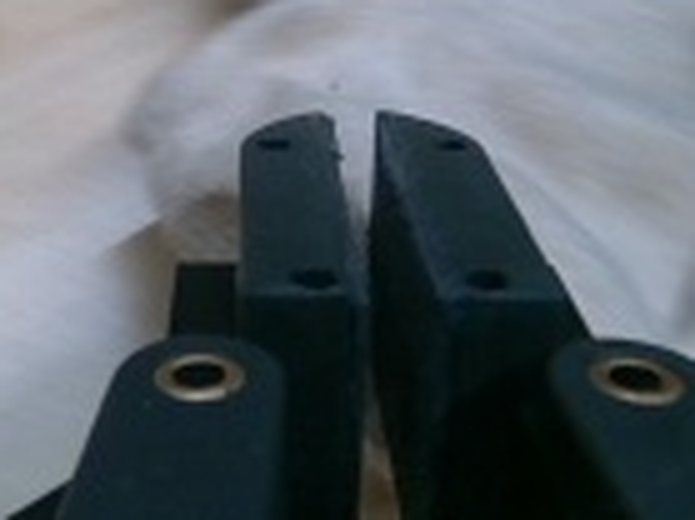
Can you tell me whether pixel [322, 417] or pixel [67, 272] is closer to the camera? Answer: Pixel [322, 417]
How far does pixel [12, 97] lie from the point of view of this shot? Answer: 15.0 cm
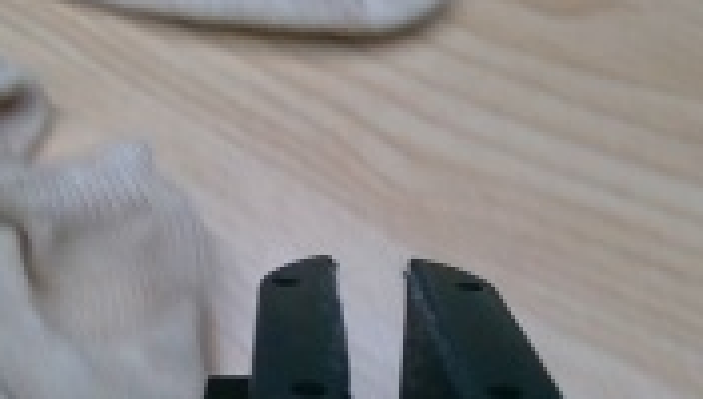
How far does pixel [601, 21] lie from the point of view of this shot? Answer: 19.1 cm
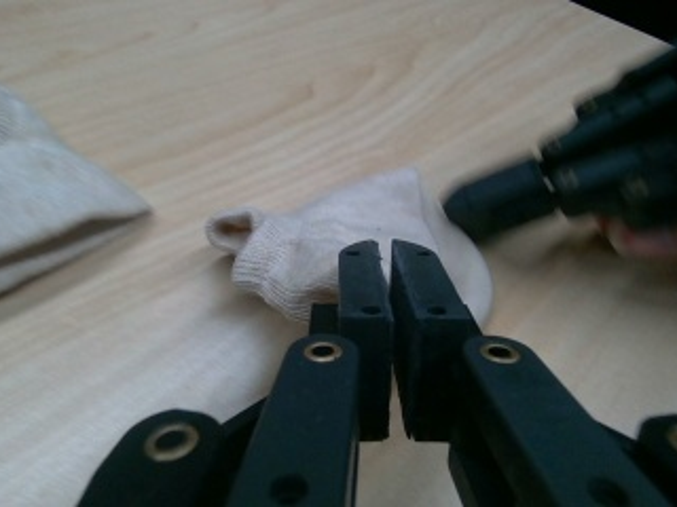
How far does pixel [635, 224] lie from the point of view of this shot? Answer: 16.6 cm
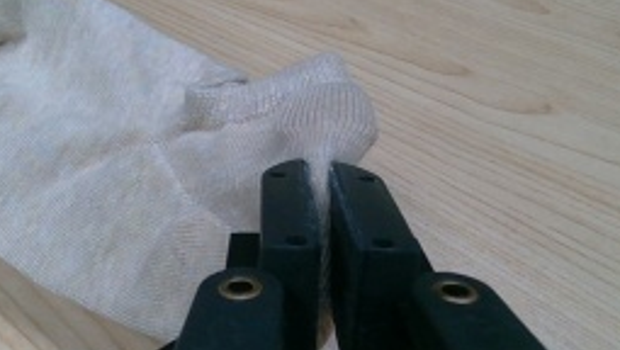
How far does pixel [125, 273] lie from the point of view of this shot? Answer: 9.8 cm
